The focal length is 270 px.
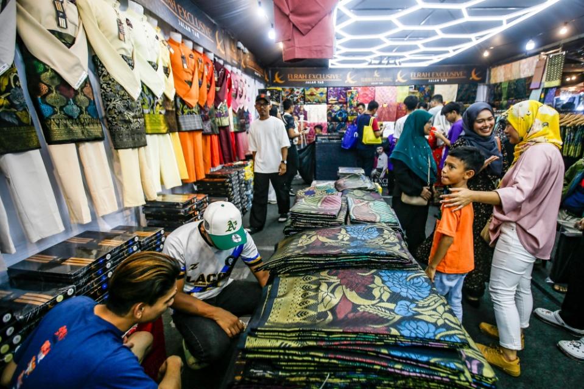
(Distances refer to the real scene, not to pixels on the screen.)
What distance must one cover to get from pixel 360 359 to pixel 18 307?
4.83 ft

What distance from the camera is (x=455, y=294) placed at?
166 centimetres

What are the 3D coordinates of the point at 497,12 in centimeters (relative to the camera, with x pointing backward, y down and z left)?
(-458, -312, -352)

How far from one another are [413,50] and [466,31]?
129 centimetres

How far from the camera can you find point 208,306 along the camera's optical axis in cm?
143

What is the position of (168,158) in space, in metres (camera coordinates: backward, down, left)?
(-2.56, -0.34, 1.18)

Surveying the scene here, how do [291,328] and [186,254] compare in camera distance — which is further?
[186,254]

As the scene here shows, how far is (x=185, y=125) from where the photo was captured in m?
2.78

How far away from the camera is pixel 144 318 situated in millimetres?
1016

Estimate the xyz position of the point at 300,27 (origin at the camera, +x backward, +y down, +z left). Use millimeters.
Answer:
(-2154, -1351, -69)

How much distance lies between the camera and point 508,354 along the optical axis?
1533 mm

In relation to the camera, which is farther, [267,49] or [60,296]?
[267,49]

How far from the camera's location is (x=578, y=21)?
14.7ft

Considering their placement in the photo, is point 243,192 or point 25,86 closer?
point 25,86

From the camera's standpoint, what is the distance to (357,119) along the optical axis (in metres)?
4.54

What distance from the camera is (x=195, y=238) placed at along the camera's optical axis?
1541 millimetres

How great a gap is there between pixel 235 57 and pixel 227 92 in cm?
116

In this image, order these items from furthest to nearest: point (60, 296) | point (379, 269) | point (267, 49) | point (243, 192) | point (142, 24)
point (267, 49)
point (243, 192)
point (142, 24)
point (60, 296)
point (379, 269)

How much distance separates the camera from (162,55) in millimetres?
2367

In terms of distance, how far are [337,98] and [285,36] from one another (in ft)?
19.9

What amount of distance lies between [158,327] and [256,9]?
4088mm

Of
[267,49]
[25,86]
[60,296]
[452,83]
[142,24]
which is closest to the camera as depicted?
[60,296]

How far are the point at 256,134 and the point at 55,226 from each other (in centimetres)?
239
